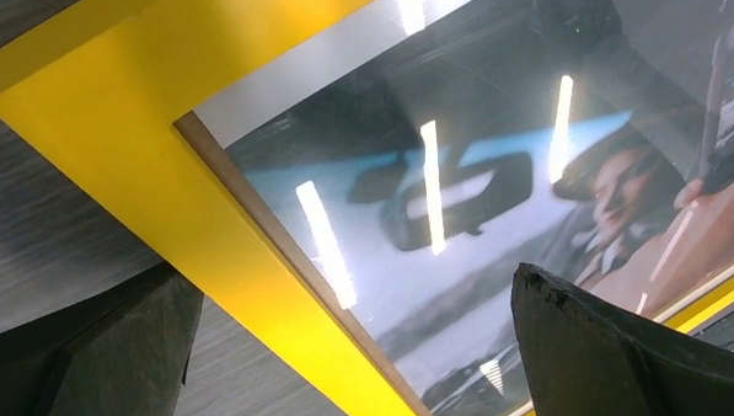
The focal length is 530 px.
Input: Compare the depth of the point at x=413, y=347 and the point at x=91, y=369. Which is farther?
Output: The point at x=413, y=347.
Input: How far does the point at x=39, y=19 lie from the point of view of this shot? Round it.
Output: 0.10 m.
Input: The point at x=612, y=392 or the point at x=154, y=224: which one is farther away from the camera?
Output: The point at x=154, y=224.
